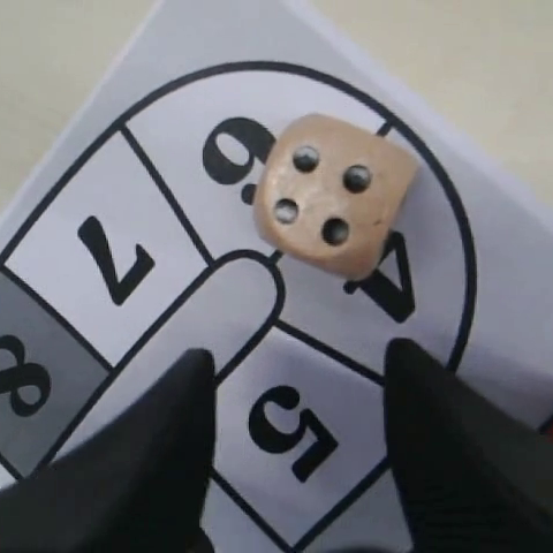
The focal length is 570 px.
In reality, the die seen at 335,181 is 0.029 metres wide.
